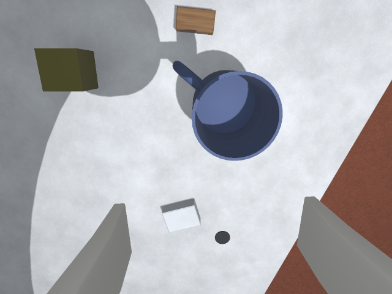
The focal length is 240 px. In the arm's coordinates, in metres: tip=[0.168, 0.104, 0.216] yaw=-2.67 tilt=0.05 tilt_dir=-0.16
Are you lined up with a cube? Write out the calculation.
Cube: at (67, 70)
Going straight down, the gripper lands at: (201, 114)
Error right in the image ≈ -0.146 m
Error up in the image ≈ 0.060 m
Image right, in the arm's axes = (cos(yaw), sin(yaw)) = (cos(-2.67), sin(-2.67)) = (-0.891, -0.454)
Image up, in the arm's axes = (-sin(yaw), cos(yaw)) = (0.454, -0.891)
Move = error right × image right + error up × image up = -0.146 × (-0.891, -0.454) + 0.060 × (0.454, -0.891) = (0.157, 0.013) m
New position = tip + move = (0.168, 0.104) + (0.157, 0.013) = (0.325, 0.117) m
Distance to move = √(0.157² + 0.013²) = 0.158 m
Lined up (within 0.02 m)? 0.158 ≥ 0.02, so no
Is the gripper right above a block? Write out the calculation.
Block: at (195, 20)
Going straight down, the gripper lands at: (201, 114)
Error right in the image ≈ -0.006 m
Error up in the image ≈ 0.109 m
Image right, in the arm's axes = (cos(yaw), sin(yaw)) = (cos(-2.67), sin(-2.67)) = (-0.891, -0.454)
Image up, in the arm's axes = (-sin(yaw), cos(yaw)) = (0.454, -0.891)
Move = error right × image right + error up × image up = -0.006 × (-0.891, -0.454) + 0.109 × (0.454, -0.891) = (0.055, -0.094) m
New position = tip + move = (0.168, 0.104) + (0.055, -0.094) = (0.223, 0.010) m
Distance to move = √(0.055² + (-0.094)²) = 0.109 m
Lined up (within 0.02 m)? 0.109 ≥ 0.02, so no
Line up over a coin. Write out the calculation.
Coin: at (222, 237)
Going straight down, the gripper lands at: (201, 114)
Error right in the image ≈ 0.031 m
Error up in the image ≈ -0.197 m
Image right, in the arm's axes = (cos(yaw), sin(yaw)) = (cos(-2.67), sin(-2.67)) = (-0.891, -0.454)
Image up, in the arm's axes = (-sin(yaw), cos(yaw)) = (0.454, -0.891)
Move = error right × image right + error up × image up = 0.031 × (-0.891, -0.454) + (-0.197) × (0.454, -0.891) = (-0.117, 0.161) m
New position = tip + move = (0.168, 0.104) + (-0.117, 0.161) = (0.051, 0.265) m
Distance to move = √((-0.117)² + 0.161²) = 0.199 m
Lined up to begin with (within 0.02 m)? 0.199 ≥ 0.02, so no
